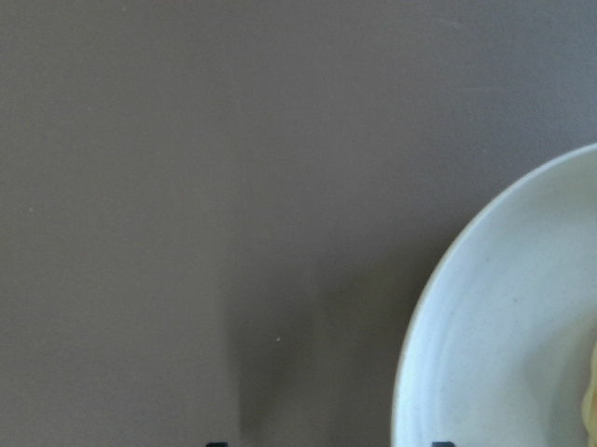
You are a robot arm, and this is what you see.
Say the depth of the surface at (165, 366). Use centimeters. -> Close to 15.2 cm.
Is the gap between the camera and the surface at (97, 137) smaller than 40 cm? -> Yes
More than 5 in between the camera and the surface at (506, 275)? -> Yes
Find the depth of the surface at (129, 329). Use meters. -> About 0.151 m.
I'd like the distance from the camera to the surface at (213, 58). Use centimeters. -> Estimated at 15.9 cm.
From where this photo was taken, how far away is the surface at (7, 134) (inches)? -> It's roughly 5.9 in from the lens.
